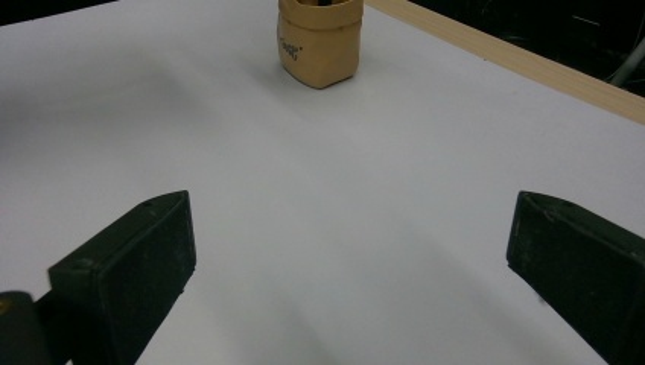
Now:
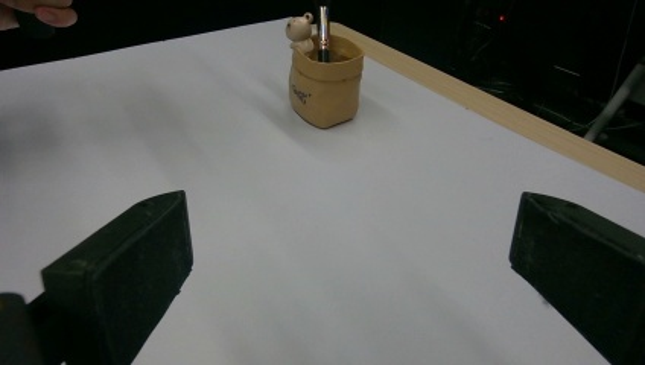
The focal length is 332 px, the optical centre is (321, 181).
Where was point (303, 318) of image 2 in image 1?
[298, 317]
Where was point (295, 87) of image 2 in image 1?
[284, 40]
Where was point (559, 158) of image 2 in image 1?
[596, 113]
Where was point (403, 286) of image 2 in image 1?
[418, 274]
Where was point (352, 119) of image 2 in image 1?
[352, 76]
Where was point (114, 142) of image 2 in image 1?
[78, 113]
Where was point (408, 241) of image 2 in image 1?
[422, 218]
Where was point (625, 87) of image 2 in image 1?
out of view
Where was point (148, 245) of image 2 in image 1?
on the gripper
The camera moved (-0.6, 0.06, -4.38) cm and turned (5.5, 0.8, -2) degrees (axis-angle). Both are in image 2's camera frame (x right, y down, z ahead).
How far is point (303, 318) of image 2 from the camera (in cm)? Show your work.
Same point in image 1: (298, 317)
Lens distortion: small
Corrected for the turn = (298, 317) rotated by (-5.5, -0.8, 2) degrees = (287, 355)
Parallax in y = 355 - 318 = 37 px
Pixels from centre = 355 - 181 = 174 px
Depth = (focal length · move down - pixels from centre · move ahead) / parallax = (332 · 0.06 - 174 · (-4.38)) / 37 = (19.92 - (-762.12)) / 37 = 782.04 / 37 = 21.1 cm
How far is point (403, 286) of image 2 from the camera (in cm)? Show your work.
Same point in image 1: (418, 274)
Lens distortion: small
Corrected for the turn = (418, 274) rotated by (-5.5, -0.8, 2) degrees = (412, 312)
Parallax in y = 312 - 286 = 26 px
Pixels from centre = 312 - 181 = 131 px
Depth = (focal length · move down - pixels from centre · move ahead) / parallax = (332 · 0.06 - 131 · (-4.38)) / 26 = (19.92 - (-573.78)) / 26 = 593.7 / 26 = 22.8 cm
